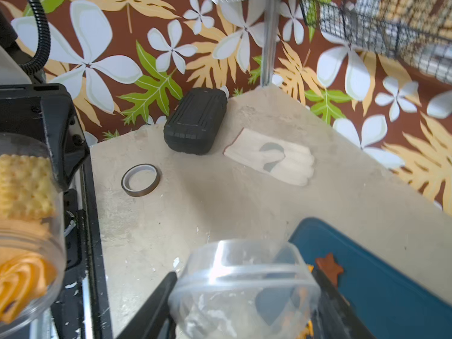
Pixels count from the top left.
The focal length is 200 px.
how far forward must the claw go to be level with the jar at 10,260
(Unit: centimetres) About 1.6 centimetres.
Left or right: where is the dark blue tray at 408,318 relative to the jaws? Right.
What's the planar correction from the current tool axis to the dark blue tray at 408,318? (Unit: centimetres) 28.2 centimetres to the right, then 27.5 centimetres down.
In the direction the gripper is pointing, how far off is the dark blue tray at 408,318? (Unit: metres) About 0.139 metres.
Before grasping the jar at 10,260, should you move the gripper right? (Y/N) N.
